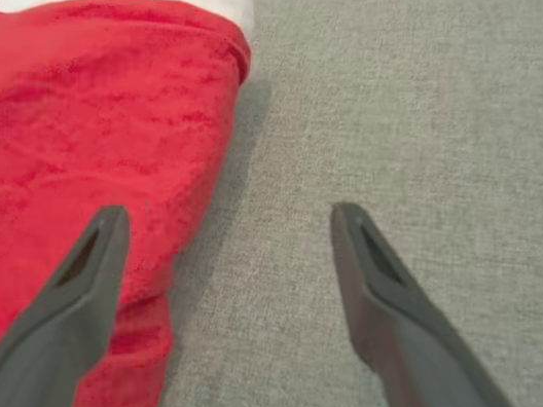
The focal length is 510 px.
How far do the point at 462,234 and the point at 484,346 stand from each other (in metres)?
0.035

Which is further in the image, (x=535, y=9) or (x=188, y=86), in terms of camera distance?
(x=535, y=9)

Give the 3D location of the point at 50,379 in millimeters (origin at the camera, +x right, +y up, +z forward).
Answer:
(-31, -25, 69)

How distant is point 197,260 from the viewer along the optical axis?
0.580ft

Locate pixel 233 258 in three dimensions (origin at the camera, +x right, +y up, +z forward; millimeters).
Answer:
(-13, -19, 175)

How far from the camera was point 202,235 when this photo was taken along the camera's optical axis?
0.183m

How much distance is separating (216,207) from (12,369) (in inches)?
4.91

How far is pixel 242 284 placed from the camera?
0.555ft

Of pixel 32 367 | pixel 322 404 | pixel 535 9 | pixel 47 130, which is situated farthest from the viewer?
pixel 535 9

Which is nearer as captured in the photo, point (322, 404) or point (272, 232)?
point (322, 404)

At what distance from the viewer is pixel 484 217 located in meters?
0.170

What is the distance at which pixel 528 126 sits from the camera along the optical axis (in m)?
0.188

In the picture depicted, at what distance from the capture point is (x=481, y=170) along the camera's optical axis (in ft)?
0.591

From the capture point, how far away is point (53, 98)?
6.58 inches

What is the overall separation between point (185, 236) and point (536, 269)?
4.08 inches

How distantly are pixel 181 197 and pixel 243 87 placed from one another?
88 millimetres

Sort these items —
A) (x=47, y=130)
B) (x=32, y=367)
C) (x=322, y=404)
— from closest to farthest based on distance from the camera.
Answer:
(x=32, y=367), (x=322, y=404), (x=47, y=130)

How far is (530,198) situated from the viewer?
171 mm

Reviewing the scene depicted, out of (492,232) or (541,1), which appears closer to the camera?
(492,232)

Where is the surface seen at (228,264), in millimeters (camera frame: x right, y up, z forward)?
(-14, -21, 174)

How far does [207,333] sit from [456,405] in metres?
0.105

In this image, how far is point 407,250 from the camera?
0.548ft

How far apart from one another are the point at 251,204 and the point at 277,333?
1.95 inches
